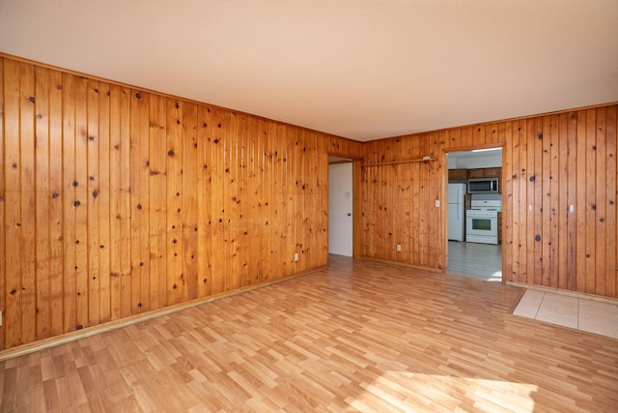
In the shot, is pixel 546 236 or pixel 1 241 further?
pixel 546 236

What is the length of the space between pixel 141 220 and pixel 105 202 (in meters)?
0.37

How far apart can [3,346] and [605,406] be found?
4.41m

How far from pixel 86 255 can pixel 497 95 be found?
185 inches

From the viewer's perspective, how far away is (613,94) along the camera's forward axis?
315 centimetres

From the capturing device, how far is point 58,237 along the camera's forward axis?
2.53m

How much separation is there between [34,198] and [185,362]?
193 centimetres

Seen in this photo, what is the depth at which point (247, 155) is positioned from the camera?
13.0ft

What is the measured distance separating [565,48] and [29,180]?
4553 mm

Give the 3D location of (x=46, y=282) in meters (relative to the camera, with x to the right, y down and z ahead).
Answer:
(-2.34, 0.68, 2.48)

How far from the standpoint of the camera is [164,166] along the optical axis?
3188 millimetres

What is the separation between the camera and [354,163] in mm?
6086

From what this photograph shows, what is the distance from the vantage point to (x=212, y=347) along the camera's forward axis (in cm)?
244

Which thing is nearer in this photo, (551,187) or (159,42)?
(159,42)

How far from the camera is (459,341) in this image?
253 cm

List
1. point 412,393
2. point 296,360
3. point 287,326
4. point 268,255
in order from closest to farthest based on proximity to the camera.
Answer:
1. point 412,393
2. point 296,360
3. point 287,326
4. point 268,255

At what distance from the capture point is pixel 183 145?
3.33 metres

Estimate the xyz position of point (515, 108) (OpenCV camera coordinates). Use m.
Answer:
(2.74, -1.30, 3.69)

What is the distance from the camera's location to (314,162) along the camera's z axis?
4.97 meters

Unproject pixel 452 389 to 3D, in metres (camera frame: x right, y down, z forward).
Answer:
(0.98, 1.25, 1.90)

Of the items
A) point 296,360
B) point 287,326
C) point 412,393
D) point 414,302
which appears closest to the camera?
point 412,393

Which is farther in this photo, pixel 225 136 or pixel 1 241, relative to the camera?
pixel 225 136

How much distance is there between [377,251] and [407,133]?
7.96 feet
